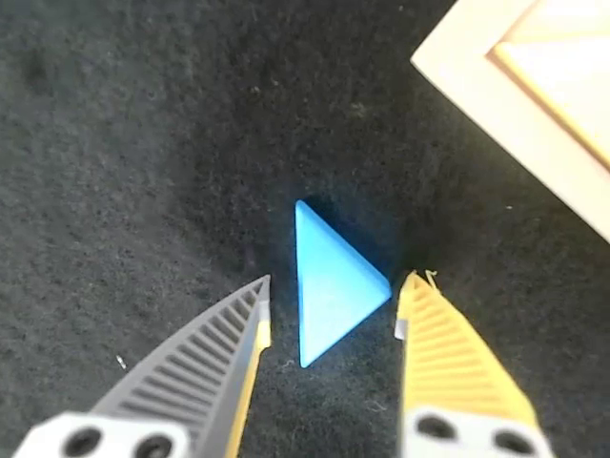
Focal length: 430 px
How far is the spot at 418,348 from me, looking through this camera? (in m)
0.094 m, roughly.

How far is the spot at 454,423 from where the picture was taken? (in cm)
7.4 cm.

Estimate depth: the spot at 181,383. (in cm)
Looks like 8.5 cm.

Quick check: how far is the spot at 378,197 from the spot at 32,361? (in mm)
About 118 mm apart.

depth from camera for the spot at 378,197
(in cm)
10.7 cm from the camera.

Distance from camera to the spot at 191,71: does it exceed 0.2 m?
no

